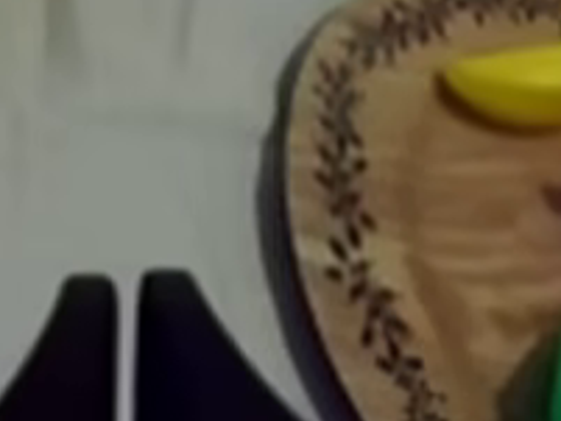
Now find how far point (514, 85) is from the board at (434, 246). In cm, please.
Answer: 8.7 cm
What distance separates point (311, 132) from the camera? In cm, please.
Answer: 39.7 cm
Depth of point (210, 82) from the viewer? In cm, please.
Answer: 40.4 cm
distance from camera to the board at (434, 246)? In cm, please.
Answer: 39.9 cm
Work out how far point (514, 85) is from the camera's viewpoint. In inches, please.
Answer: 17.4 in
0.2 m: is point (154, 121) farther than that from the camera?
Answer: yes
